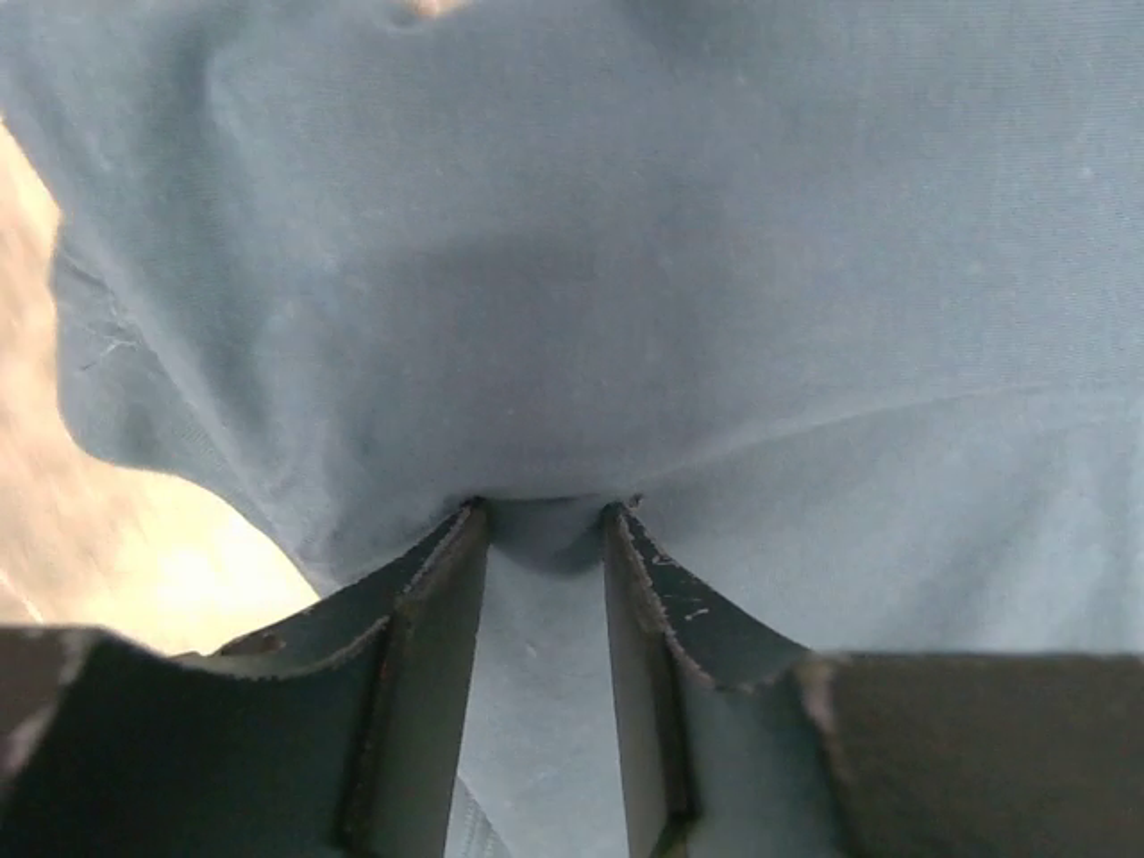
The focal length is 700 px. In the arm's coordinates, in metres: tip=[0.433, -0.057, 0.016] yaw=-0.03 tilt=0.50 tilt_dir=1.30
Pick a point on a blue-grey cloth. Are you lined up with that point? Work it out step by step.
Blue-grey cloth: at (780, 269)
Where the gripper would land: (541, 515)
Gap right in the image ≈ 0.044 m
Gap up in the image ≈ 0.052 m
Image right, in the arm's axes = (cos(yaw), sin(yaw)) = (cos(-0.03), sin(-0.03)) = (1.000, -0.030)
Image up, in the arm's axes = (-sin(yaw), cos(yaw)) = (0.030, 1.000)
Move = gap right × image right + gap up × image up = 0.044 × (1.000, -0.030) + 0.052 × (0.030, 1.000) = (0.046, 0.051) m
Target = tip + move = (0.433, -0.057) + (0.046, 0.051) = (0.479, -0.006) m
Distance to move = √(0.046² + 0.051²) = 0.069 m
Lined up (within 0.02 m)? 0.069 ≥ 0.02, so no
